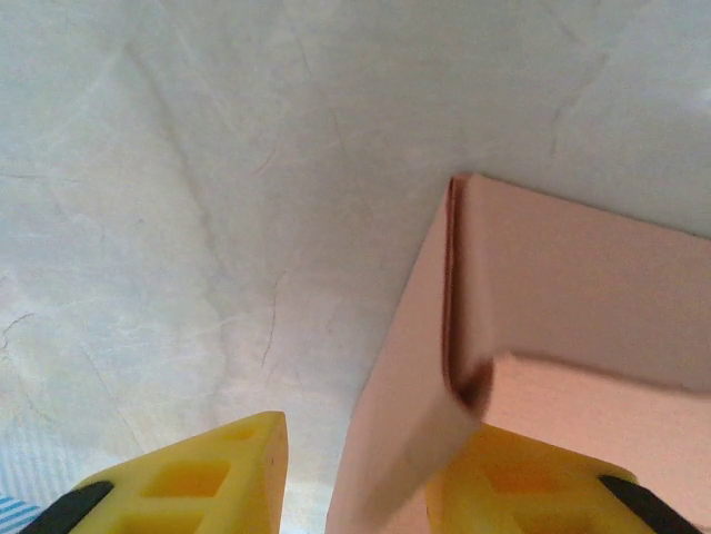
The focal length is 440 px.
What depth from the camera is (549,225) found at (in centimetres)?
6.4

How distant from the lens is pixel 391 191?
0.080 meters

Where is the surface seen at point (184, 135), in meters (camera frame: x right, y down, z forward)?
(-0.030, -0.025, 0.080)

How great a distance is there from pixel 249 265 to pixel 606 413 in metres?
0.095

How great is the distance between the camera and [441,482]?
0.238 ft

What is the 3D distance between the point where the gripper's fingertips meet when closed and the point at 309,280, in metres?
0.035

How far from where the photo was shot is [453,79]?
64 mm

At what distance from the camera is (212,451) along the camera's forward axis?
7.2 cm

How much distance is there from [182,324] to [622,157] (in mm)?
113

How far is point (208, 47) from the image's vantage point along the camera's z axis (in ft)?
0.223

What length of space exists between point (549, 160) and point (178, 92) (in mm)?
63

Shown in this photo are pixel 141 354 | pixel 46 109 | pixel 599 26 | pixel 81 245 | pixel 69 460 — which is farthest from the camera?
pixel 69 460

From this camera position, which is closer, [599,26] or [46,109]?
[599,26]

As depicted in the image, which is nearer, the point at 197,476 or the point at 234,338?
the point at 197,476

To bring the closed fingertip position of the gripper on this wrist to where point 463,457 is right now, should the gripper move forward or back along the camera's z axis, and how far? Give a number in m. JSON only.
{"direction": "back", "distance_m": 0.024}

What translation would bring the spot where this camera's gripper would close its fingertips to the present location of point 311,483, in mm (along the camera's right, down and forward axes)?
(-18, 62, 104)

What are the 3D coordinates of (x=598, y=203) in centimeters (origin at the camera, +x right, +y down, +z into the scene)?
(4.2, -1.1, 7.3)

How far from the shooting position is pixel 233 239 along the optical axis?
97 mm

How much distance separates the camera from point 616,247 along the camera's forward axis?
0.063 m

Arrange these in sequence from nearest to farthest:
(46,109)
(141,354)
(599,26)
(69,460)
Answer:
(599,26), (46,109), (141,354), (69,460)

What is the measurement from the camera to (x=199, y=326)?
125mm

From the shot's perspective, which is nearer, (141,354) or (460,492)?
(460,492)

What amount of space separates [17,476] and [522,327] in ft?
1.334

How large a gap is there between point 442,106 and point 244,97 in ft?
0.107

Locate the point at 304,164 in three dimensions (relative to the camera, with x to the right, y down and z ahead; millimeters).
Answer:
(-8, -19, 79)

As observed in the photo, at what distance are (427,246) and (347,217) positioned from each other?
17 mm

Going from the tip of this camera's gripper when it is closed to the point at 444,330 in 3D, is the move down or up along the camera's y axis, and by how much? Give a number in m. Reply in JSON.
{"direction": "up", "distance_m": 0.028}
